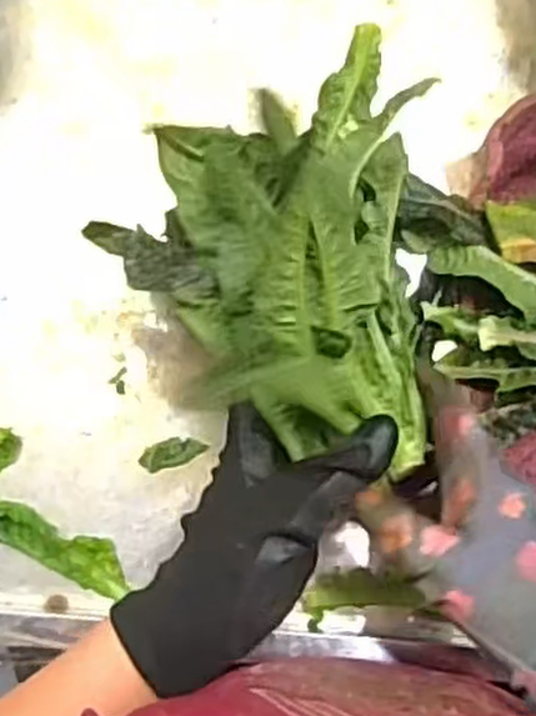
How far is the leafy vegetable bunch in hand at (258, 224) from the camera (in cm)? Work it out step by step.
Endpoints: (356, 27), (356, 427)
Real size ~ 17.9 cm
Size in pixels = 427 - 27 = 400 px
Focal length ~ 900 px
Distance = focal length * real size / size in pixels = 900 * 17.9 / 400 = 40.3 cm
